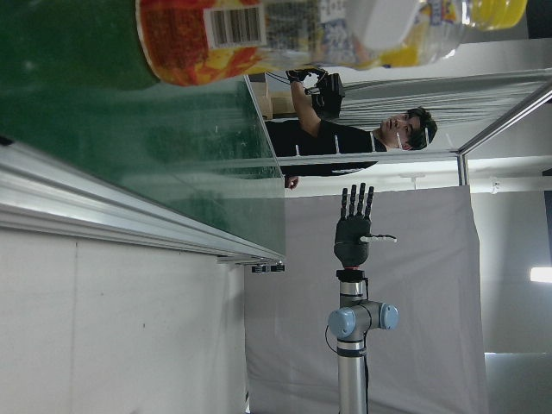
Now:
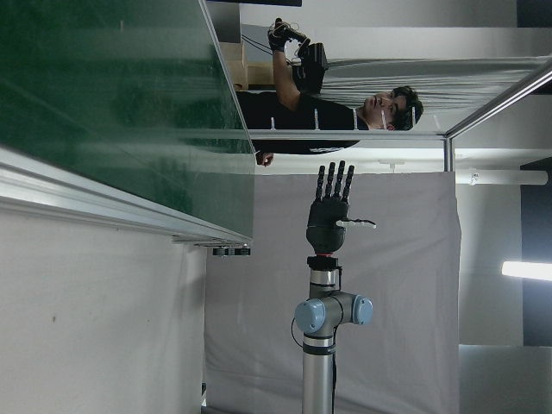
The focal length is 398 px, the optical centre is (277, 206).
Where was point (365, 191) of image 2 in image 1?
[386, 208]
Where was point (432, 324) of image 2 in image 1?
[457, 329]
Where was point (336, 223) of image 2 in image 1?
[361, 239]
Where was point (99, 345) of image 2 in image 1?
[172, 348]
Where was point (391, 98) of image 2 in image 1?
[405, 120]
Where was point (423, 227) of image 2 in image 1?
[443, 238]
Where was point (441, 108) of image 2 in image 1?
[457, 121]
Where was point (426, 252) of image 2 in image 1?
[447, 261]
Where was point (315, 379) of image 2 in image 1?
[349, 379]
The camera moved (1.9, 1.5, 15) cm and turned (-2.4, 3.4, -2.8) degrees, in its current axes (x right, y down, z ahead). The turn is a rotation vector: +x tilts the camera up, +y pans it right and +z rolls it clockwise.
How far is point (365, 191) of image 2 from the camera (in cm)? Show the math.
Same point in image 1: (386, 208)
Lens distortion: small
Corrected for the turn = (386, 208) rotated by (2.4, -3.4, 2.8) degrees = (361, 196)
Shift in y = 196 - 191 = 5 px, too small to triangulate
Depth by eye ~ 151.4 cm
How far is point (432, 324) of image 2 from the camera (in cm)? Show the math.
Same point in image 1: (457, 329)
Lens distortion: small
Corrected for the turn = (457, 329) rotated by (2.4, -3.4, 2.8) degrees = (422, 316)
Shift in x = 422 - 432 = -10 px
Pixels from centre = 422 - 277 = 145 px
Depth = (focal length * move right - pixels from centre * move ahead) / shift = (398 * 1.9 - 145 * 15) / (-10) = (756.2 - 2175) / (-10) = -1418.8 / (-10) = 141.9 cm
